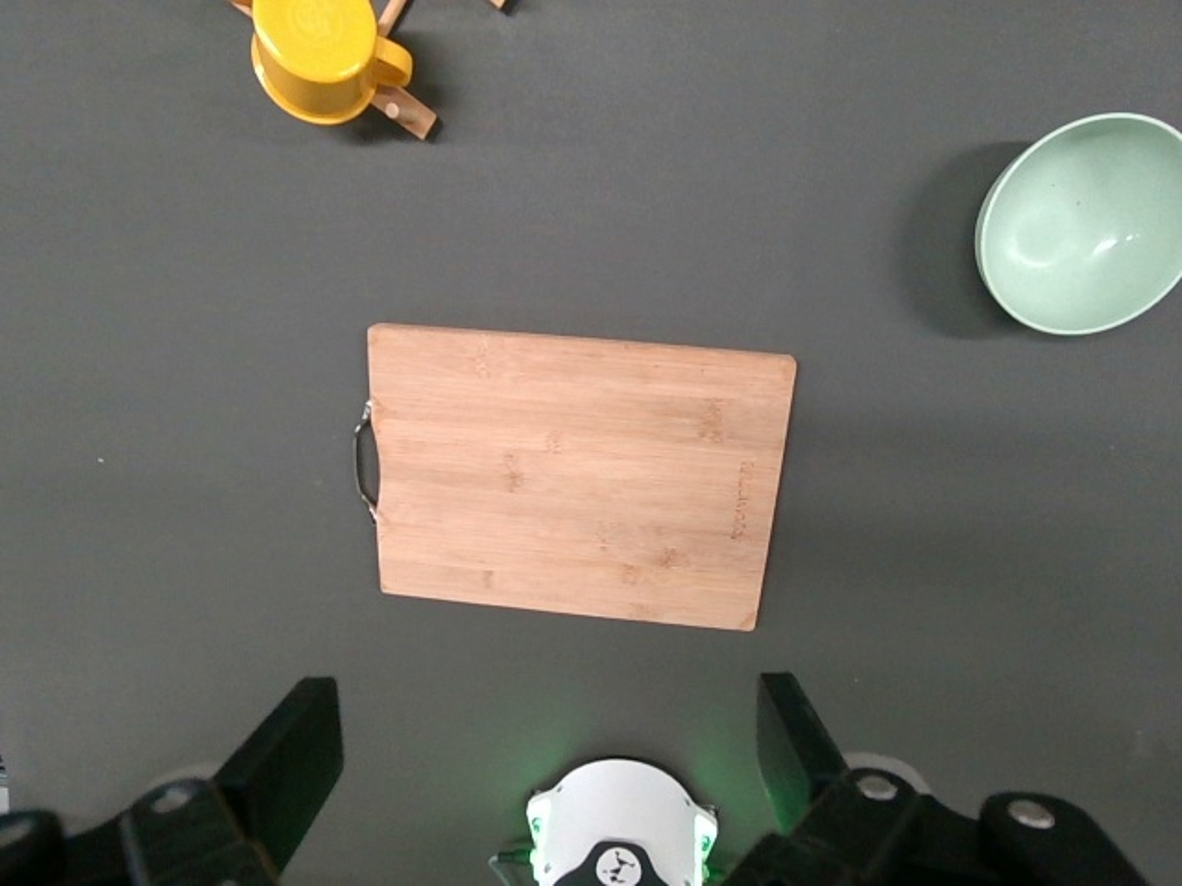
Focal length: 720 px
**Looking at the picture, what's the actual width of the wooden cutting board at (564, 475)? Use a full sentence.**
Measured across, the wooden cutting board at (564, 475) comes to 32.5 cm.

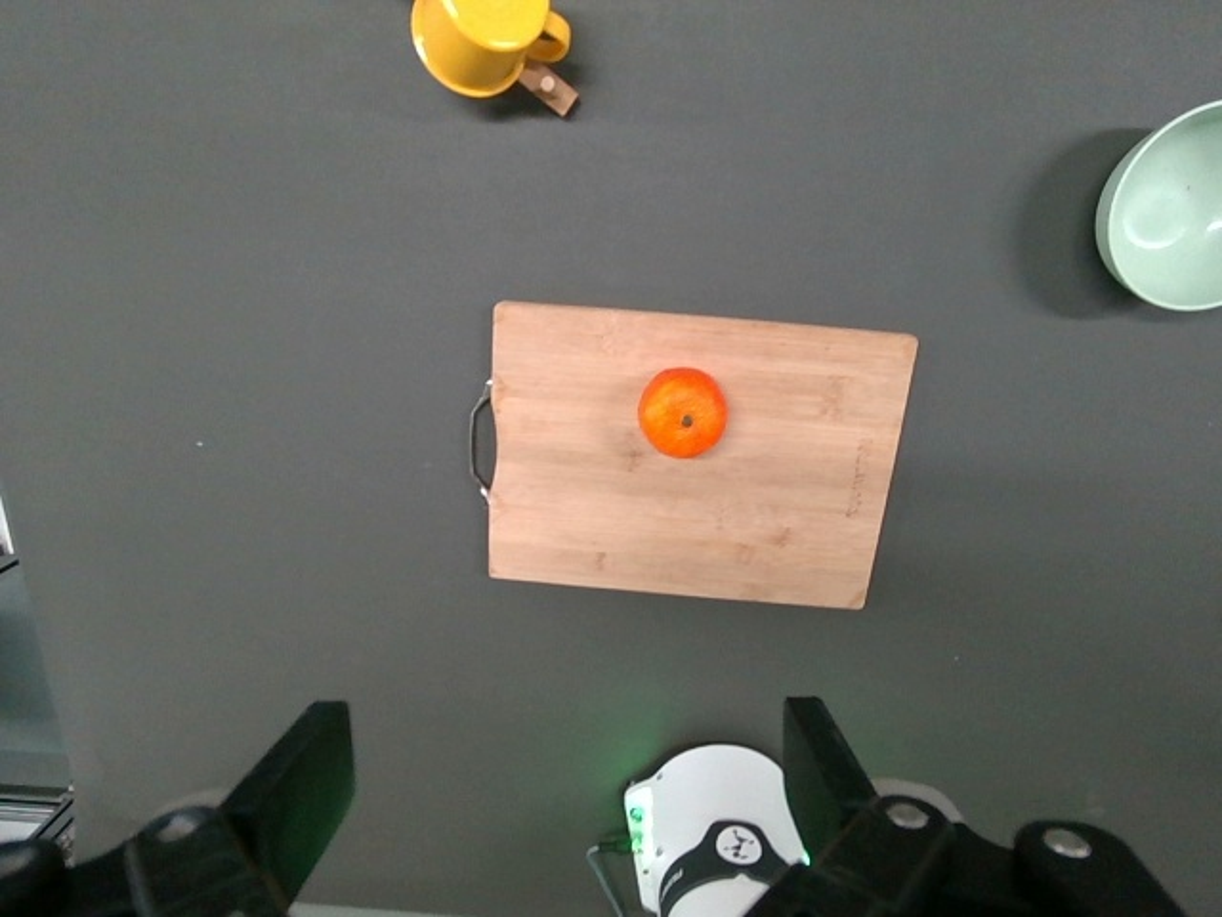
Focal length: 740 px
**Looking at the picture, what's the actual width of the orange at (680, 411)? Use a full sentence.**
Measured across, the orange at (680, 411) comes to 6.5 cm.

